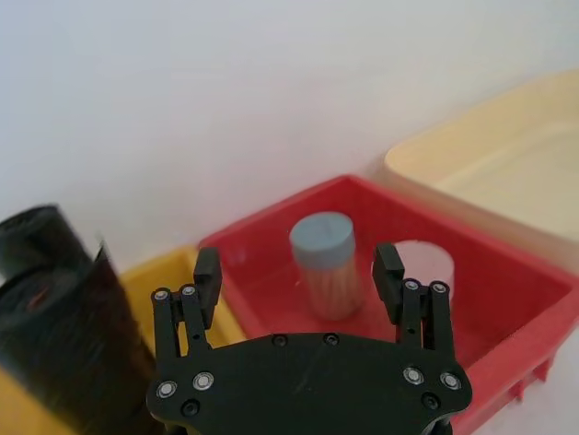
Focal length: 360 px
Q: Is the spot at pixel (271, 160) or is the spot at pixel (42, 336) the farther one from the camera?
(A) the spot at pixel (42, 336)
(B) the spot at pixel (271, 160)
A: (B)
Q: How much more distant from the viewpoint is the spot at pixel (48, 222) than the garbage bag seen at (85, 355)?
(A) 237 millimeters
(B) 126 millimeters
(C) 445 millimeters
(D) 67 millimeters
A: (D)
Q: What is the true 3D distance from the spot at pixel (18, 85) to the garbage bag seen at (85, 355)?
(A) 194 millimeters
(B) 773 millimeters
(C) 307 millimeters
(D) 487 millimeters
A: (A)
Q: How far away does the spot at pixel (31, 276) sit from the point where this was shot?
(A) 442 millimeters
(B) 268 millimeters
(C) 162 millimeters
(D) 98 millimeters
A: (C)
Q: Quick one: depth of the spot at pixel (396, 278)?
(A) 155 millimeters
(B) 83 millimeters
(C) 289 millimeters
A: (A)
Q: How far away from the viewer does the spot at pixel (327, 241) sit?
(A) 191 millimeters
(B) 278 millimeters
A: (B)
Q: For this image, determine the depth of the spot at pixel (18, 85).
(A) 238 millimeters
(B) 518 millimeters
(C) 110 millimeters
A: (A)
